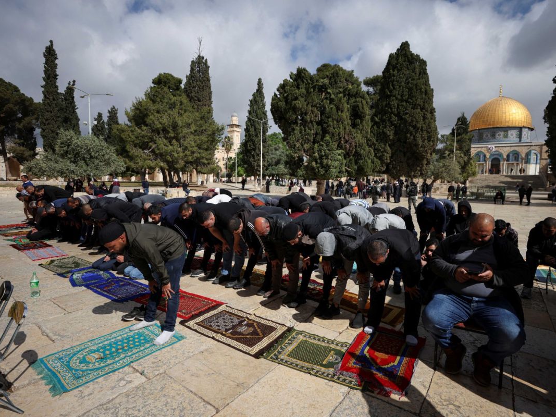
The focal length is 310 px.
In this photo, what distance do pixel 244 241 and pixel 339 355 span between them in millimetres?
2496

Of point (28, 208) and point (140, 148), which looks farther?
point (140, 148)

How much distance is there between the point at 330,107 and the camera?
24.2 meters

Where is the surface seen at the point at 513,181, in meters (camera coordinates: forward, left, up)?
(49.52, -37.81, 4.41)

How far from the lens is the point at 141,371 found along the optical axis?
10.5ft

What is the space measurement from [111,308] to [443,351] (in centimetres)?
444

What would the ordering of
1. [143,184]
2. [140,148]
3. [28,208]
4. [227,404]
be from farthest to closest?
[140,148], [143,184], [28,208], [227,404]

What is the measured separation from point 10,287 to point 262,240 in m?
2.87

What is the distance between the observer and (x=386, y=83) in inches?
1222

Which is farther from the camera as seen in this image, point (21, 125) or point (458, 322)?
point (21, 125)

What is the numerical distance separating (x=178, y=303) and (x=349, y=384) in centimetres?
212

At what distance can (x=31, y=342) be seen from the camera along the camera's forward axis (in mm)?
3730

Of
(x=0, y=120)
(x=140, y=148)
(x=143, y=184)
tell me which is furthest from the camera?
(x=0, y=120)

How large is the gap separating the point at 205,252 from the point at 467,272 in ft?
15.5

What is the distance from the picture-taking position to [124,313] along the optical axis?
4.54 m

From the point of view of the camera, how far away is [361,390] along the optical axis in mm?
2916

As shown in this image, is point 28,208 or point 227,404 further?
point 28,208

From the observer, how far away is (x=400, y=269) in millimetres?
3620

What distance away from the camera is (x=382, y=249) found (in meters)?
3.35

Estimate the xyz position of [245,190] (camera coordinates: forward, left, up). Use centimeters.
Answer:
(3482, 355, 200)

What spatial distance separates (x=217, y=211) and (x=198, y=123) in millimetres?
28775

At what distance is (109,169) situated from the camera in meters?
25.4

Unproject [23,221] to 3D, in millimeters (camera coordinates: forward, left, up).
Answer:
(12101, 9600, -498)
